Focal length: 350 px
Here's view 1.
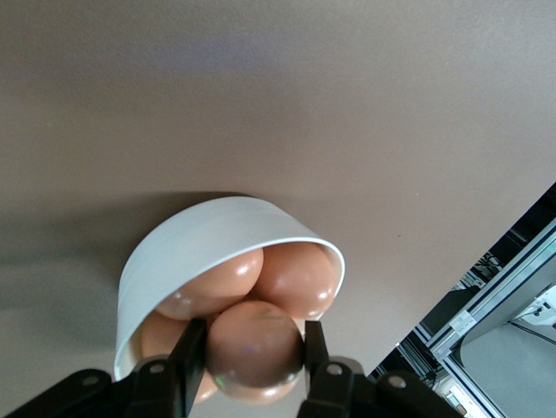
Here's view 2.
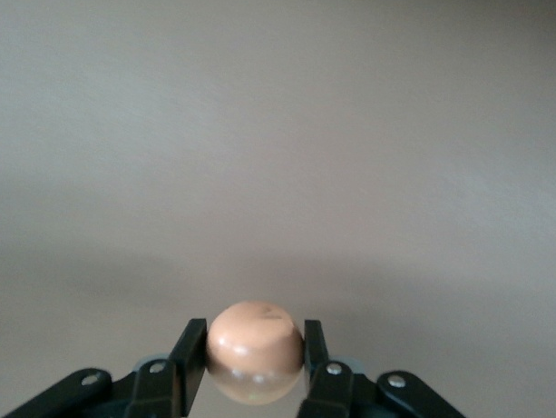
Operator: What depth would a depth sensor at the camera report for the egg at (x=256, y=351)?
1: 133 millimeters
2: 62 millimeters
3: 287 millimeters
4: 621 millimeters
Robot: 1: 133 millimeters
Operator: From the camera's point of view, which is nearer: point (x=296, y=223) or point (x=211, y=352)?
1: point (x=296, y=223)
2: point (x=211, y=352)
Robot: 2: point (x=211, y=352)
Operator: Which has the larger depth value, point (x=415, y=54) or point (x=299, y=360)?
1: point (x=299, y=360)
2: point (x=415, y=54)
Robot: 2: point (x=415, y=54)
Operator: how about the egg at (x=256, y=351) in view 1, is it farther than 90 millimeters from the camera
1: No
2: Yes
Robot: 2: Yes
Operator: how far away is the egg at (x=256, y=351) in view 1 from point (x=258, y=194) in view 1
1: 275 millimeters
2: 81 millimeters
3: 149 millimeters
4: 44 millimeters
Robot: 2: 81 millimeters
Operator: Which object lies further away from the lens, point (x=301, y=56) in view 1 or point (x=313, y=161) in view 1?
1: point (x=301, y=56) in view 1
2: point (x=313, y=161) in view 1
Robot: 2: point (x=313, y=161) in view 1
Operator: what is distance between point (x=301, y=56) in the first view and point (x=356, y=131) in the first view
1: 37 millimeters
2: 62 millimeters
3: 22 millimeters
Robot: 2: 62 millimeters
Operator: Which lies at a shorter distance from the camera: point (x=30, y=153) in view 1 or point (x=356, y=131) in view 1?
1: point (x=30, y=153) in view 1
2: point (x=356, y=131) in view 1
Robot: 1: point (x=30, y=153) in view 1
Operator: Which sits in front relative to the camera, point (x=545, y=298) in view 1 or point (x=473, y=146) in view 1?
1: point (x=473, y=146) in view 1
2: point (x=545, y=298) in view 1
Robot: 1: point (x=473, y=146) in view 1
